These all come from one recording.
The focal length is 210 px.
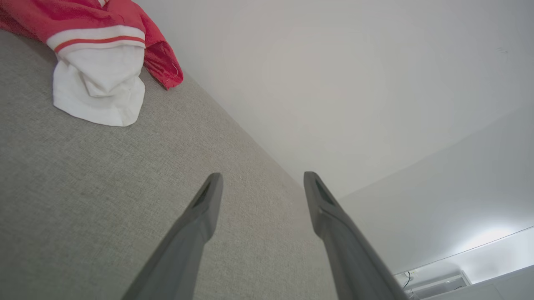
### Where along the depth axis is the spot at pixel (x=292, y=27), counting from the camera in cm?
47.4 cm

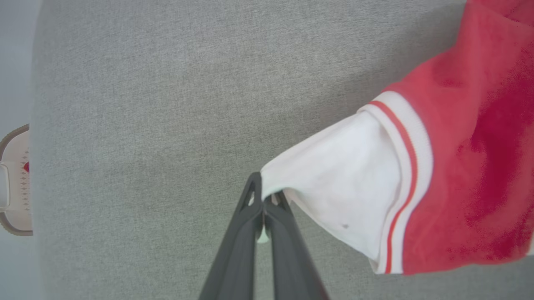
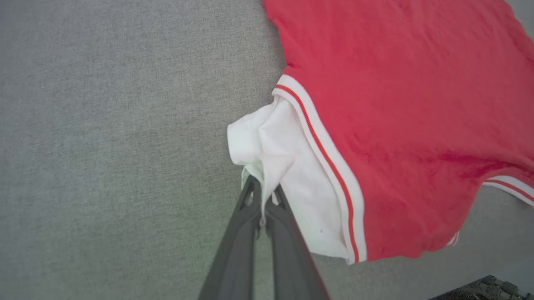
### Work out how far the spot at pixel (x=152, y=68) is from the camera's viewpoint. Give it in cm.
17.3 cm

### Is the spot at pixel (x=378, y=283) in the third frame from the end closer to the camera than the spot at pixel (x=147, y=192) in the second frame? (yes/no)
Yes

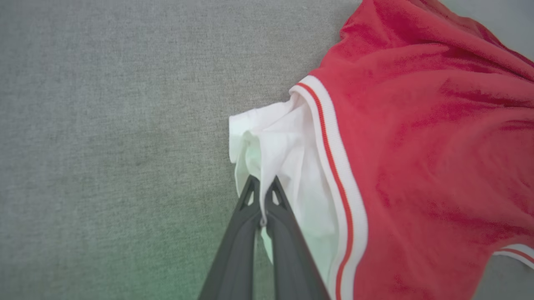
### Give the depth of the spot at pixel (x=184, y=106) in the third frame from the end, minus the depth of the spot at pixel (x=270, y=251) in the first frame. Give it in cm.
-8.1 cm

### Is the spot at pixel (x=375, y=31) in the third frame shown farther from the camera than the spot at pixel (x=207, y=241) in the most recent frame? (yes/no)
Yes

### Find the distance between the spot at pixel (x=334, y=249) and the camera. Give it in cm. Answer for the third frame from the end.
16.2 cm

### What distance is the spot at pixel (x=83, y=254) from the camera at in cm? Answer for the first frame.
13.5 cm

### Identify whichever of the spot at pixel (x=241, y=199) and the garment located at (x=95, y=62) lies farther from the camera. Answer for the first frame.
The spot at pixel (x=241, y=199)

